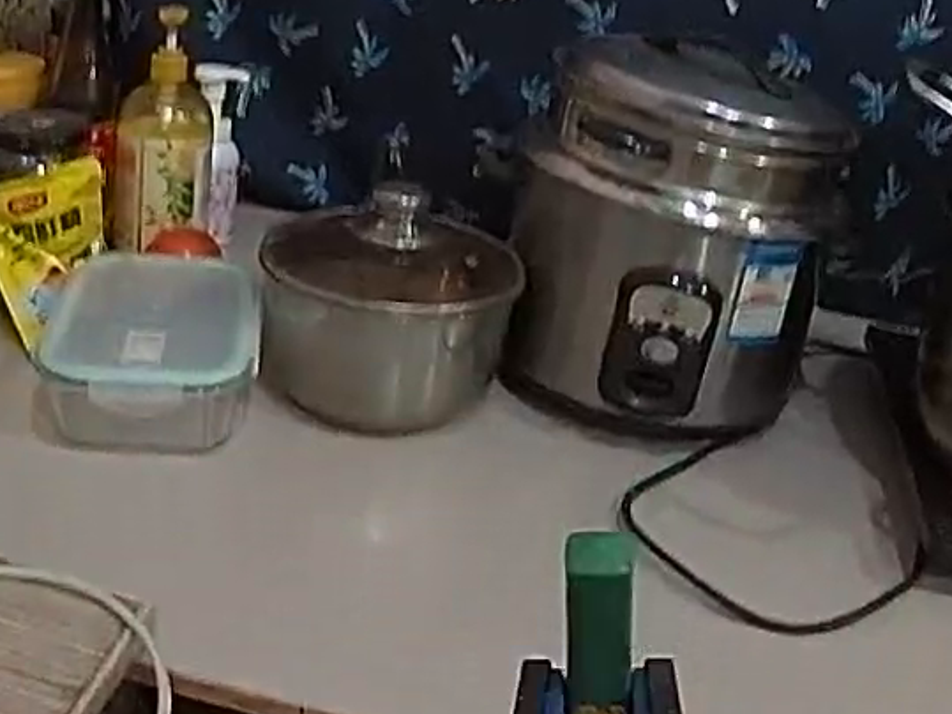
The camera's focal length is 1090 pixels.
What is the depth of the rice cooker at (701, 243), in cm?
78.3
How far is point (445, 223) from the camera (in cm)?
77.3
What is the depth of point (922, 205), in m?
0.99
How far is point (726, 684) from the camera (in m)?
0.59
